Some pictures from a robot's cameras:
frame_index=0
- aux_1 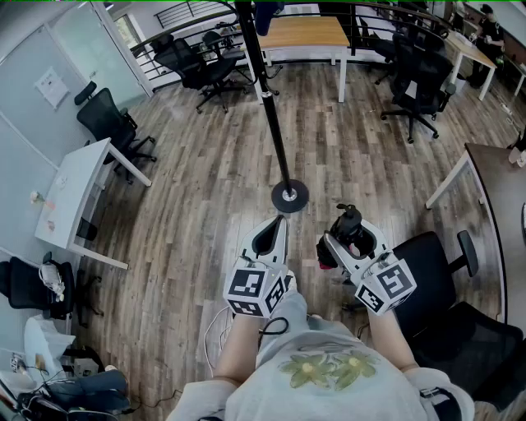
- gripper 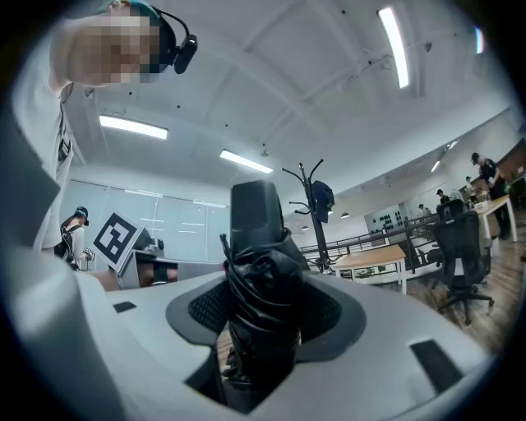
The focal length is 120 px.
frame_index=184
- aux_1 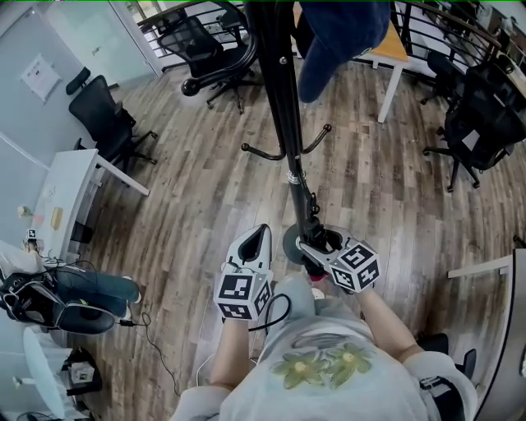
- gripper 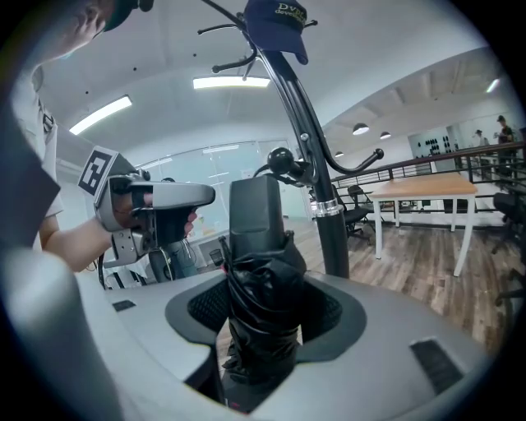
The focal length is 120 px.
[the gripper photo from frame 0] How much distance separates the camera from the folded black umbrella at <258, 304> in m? 0.08 meters
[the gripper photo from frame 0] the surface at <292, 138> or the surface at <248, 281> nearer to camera the surface at <248, 281>
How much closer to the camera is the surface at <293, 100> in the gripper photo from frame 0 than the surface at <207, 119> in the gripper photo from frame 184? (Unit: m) 0.36 meters
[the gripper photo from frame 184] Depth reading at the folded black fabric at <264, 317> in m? 0.08 meters
